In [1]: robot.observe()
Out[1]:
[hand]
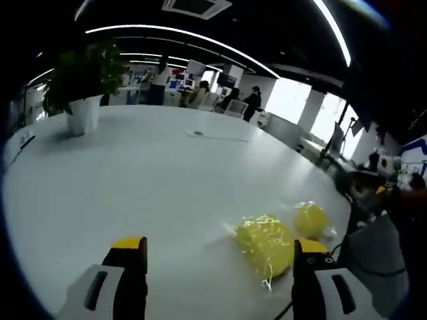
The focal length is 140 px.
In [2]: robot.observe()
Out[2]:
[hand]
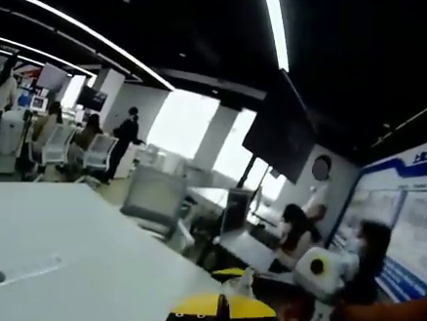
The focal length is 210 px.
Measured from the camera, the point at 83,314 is 12 inches away.
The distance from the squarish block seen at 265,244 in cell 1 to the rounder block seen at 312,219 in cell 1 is 6 inches.
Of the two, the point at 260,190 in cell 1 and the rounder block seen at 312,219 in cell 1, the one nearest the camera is the rounder block seen at 312,219 in cell 1.
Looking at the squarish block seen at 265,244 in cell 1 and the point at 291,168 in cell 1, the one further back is the point at 291,168 in cell 1.
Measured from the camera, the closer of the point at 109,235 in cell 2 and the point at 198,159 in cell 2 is the point at 109,235 in cell 2.
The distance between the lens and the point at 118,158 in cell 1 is 10 inches.
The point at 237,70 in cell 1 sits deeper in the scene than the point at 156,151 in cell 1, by 185 inches.
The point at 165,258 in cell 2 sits 29 inches from the camera.
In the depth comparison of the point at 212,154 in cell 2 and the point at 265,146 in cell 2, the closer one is the point at 265,146 in cell 2.
